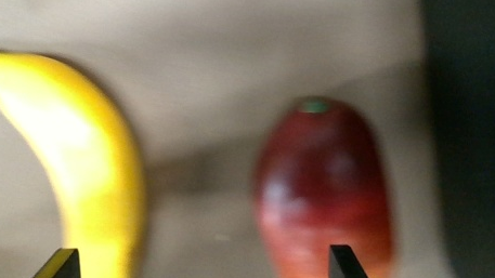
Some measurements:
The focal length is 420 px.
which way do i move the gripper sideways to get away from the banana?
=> right
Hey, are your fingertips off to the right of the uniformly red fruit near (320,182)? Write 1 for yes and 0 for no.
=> 0
